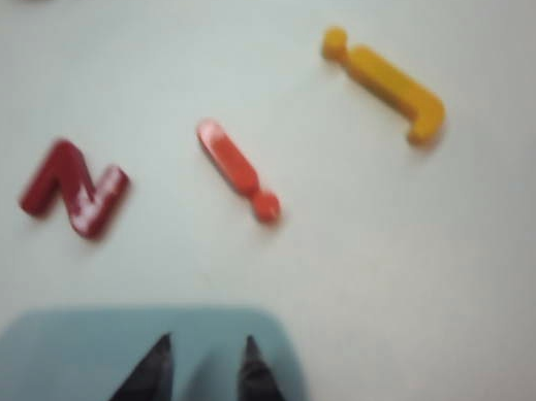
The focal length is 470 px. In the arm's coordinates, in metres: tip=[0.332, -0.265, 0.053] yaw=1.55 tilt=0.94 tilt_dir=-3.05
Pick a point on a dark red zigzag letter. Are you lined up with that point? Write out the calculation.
Dark red zigzag letter: at (63, 170)
Spot straight below the gripper: (224, 358)
Error right in the picture ≈ -0.044 m
Error up in the picture ≈ 0.045 m
Picture right, in the arm's axes = (cos(yaw), sin(yaw)) = (cos(1.55), sin(1.55)) = (0.021, 1.000)
Picture up, in the arm's axes = (-sin(yaw), cos(yaw)) = (-1.000, 0.021)
Move = error right × picture right + error up × picture up = -0.044 × (0.021, 1.000) + 0.045 × (-1.000, 0.021) = (-0.046, -0.043) m
New position = tip + move = (0.332, -0.265) + (-0.046, -0.043) = (0.286, -0.308) m
Distance to move = √((-0.046)² + (-0.043)²) = 0.063 m
Lined up (within 0.02 m)? 0.063 ≥ 0.02, so no
